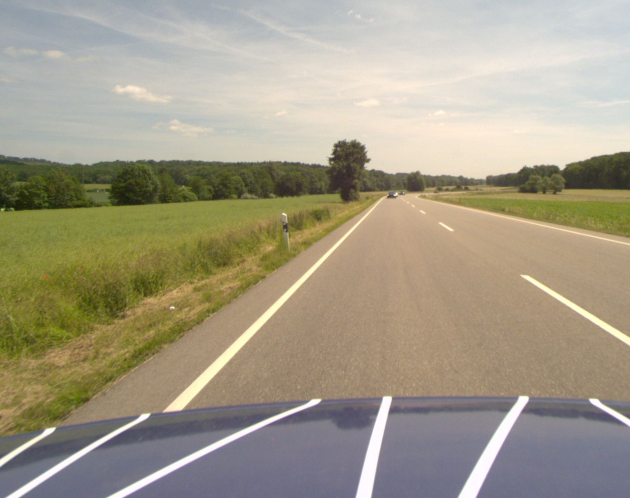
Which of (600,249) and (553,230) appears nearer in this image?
(600,249)

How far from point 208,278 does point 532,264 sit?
7.24 meters

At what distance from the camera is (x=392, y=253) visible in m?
10.4

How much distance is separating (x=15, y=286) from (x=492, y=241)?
1111 centimetres

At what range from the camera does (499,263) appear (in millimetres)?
8398

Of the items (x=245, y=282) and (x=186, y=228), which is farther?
(x=186, y=228)

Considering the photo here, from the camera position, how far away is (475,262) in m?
8.64

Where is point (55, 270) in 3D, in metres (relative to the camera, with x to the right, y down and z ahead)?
(-5.06, 0.35, 9.35)

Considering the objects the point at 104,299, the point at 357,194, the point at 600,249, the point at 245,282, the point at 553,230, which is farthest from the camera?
the point at 357,194

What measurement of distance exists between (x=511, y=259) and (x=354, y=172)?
49864 mm

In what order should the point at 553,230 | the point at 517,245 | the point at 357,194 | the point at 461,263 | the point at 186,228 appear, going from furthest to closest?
the point at 357,194 → the point at 186,228 → the point at 553,230 → the point at 517,245 → the point at 461,263

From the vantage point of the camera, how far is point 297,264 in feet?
32.0

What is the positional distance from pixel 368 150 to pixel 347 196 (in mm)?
9153

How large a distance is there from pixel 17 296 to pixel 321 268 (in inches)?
204

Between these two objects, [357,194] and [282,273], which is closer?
[282,273]

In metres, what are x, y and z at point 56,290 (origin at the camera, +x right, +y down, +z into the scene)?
(-4.62, 0.68, 8.59)

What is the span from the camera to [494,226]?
16215 millimetres

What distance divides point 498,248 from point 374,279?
4845 mm

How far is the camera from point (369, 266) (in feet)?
29.6

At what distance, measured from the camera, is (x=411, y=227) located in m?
17.2

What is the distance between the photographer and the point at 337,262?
31.6ft

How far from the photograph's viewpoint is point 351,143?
59.6 meters

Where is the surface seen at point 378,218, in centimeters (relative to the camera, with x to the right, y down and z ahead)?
(382, -174, 2324)
